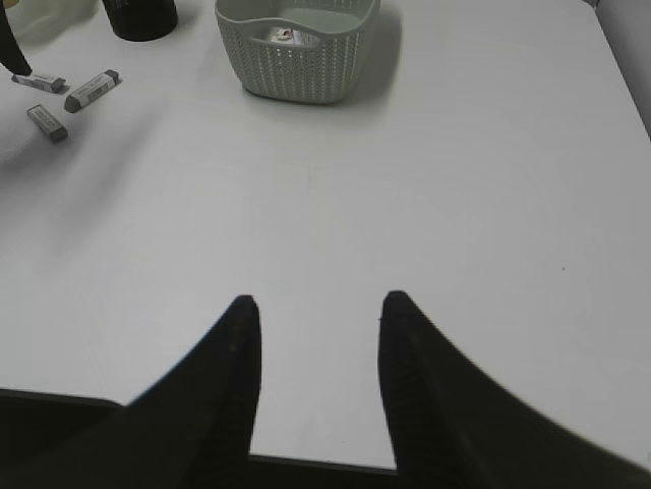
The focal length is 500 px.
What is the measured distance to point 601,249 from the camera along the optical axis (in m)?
0.40

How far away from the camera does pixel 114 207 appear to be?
0.43 meters

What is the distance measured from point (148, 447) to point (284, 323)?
30.4 centimetres

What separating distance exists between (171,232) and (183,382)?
1.151ft

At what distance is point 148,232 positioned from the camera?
414 mm

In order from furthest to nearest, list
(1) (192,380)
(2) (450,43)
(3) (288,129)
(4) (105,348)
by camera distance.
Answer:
(2) (450,43)
(3) (288,129)
(4) (105,348)
(1) (192,380)

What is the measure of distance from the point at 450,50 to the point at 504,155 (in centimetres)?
16.7

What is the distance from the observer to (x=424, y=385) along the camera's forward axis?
8.1 centimetres

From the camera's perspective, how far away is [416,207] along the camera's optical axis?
1.413 ft

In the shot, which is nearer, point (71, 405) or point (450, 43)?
point (71, 405)

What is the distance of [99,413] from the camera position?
326 mm

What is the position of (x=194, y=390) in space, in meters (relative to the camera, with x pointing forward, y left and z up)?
(0.078, 0.021, -0.026)

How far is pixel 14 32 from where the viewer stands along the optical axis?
569mm

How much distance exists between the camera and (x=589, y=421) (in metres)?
0.32

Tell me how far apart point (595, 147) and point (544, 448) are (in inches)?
18.87

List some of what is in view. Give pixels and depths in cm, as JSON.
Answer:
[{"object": "pen holder", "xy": [140, 15], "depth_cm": 56.1}, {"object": "erasers", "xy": [95, 91], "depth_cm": 51.2}, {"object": "basket", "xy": [296, 52], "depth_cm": 45.5}]

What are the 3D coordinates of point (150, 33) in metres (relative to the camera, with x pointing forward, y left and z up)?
(0.577, 0.204, 0.221)

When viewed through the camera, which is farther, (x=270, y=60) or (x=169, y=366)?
(x=270, y=60)
